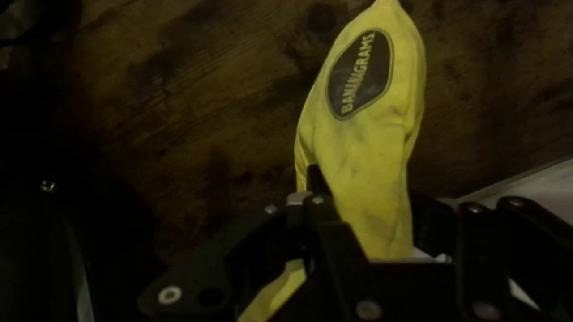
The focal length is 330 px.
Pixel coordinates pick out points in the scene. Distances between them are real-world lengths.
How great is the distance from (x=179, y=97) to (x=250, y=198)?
121 mm

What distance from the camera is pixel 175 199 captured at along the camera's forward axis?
340mm

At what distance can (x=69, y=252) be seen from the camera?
0.201m

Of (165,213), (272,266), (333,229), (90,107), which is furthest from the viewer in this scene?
(165,213)

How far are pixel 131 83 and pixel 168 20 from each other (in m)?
0.067

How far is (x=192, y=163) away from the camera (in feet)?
1.074

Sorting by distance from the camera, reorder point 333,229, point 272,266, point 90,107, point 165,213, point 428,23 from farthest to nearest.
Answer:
point 165,213 → point 90,107 → point 428,23 → point 272,266 → point 333,229

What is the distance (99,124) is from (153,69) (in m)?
0.077

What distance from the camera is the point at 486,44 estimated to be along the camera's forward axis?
29.1 cm

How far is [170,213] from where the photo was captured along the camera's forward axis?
0.346 meters

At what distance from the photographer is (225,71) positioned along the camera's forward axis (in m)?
0.299

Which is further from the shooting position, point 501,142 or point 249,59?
point 501,142

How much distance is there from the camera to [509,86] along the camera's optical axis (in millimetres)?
302

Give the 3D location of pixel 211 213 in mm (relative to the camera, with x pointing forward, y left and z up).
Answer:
(346, 82, -54)

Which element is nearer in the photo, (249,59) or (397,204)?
(397,204)

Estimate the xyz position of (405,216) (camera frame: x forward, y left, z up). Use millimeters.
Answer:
(122, -43, -20)

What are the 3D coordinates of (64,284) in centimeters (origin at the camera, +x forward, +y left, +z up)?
(18.7, 12.8, -7.0)

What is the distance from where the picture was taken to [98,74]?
0.300 m

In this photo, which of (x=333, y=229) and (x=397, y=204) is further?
(x=397, y=204)

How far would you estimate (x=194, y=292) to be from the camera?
81 mm

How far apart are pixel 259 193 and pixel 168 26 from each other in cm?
17.7

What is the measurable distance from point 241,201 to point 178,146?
0.273 ft

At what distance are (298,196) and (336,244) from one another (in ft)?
0.146
